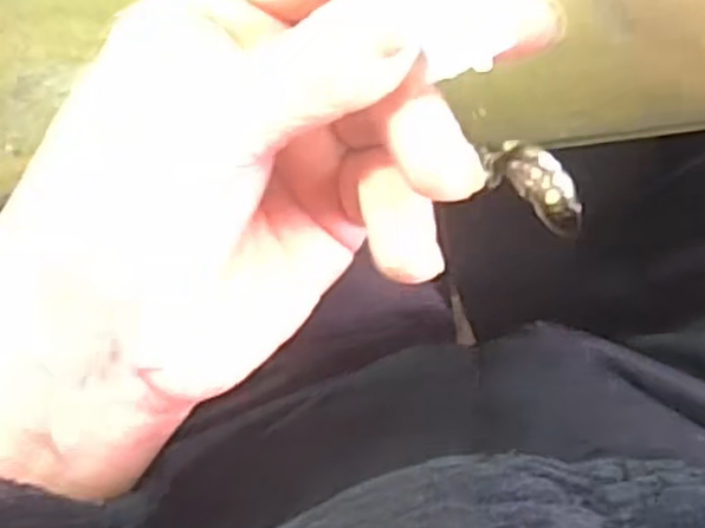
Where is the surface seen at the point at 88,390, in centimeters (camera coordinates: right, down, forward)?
(-5.4, 2.5, 19.2)

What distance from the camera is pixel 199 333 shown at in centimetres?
19.7

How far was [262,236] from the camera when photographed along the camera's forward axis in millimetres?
203

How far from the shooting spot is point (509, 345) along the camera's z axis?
349mm

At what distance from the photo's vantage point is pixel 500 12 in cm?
16.7

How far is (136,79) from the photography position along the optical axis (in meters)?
0.186

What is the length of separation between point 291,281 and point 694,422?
0.218m

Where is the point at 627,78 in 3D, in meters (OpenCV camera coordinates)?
(0.078, -0.053, 0.230)

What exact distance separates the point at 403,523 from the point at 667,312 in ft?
0.854

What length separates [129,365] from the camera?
0.629ft

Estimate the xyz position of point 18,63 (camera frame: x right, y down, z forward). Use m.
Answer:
(-0.087, -0.054, 0.233)

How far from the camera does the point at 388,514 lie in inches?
6.68

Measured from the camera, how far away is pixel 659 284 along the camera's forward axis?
15.16 inches

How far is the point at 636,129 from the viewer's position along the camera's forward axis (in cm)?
23.6
